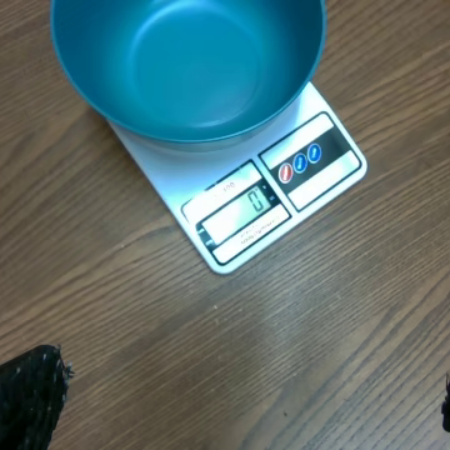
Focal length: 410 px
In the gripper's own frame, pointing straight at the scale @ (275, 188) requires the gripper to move down.
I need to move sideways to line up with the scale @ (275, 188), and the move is 9 millimetres to the right.
